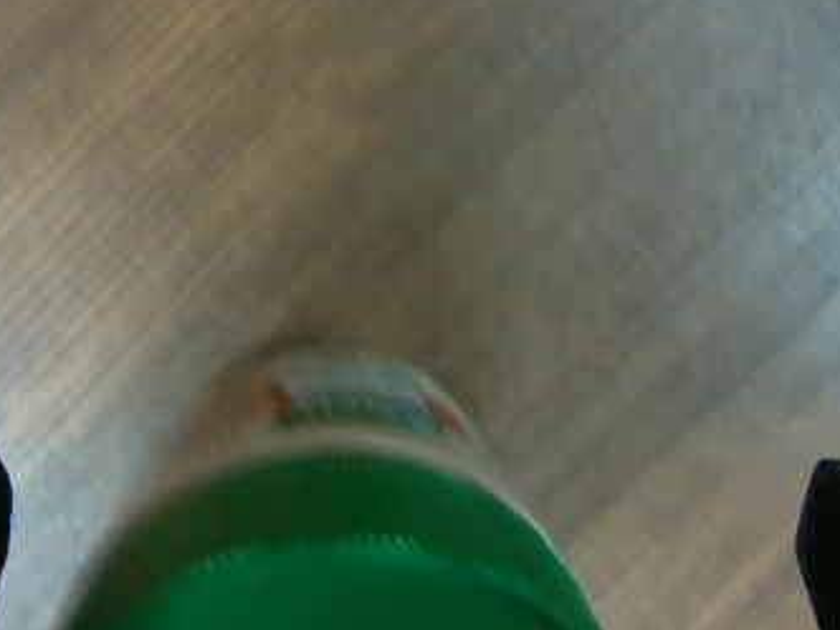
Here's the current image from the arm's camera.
For alignment with the green ribbed lid at pixel x=330, y=552, what lateral step should the arm take?
=> 0.6 cm left
